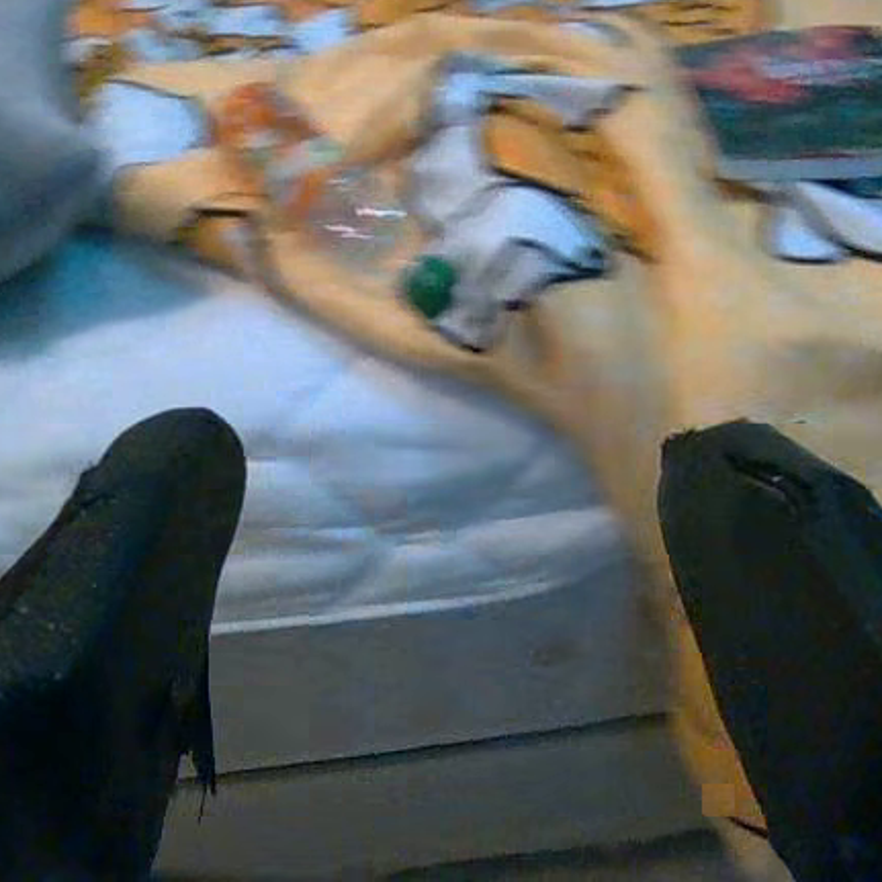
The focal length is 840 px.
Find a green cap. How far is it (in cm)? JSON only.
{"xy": [430, 279], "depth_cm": 41.8}
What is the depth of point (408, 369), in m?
0.435
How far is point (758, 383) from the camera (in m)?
0.369
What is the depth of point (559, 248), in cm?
40.1
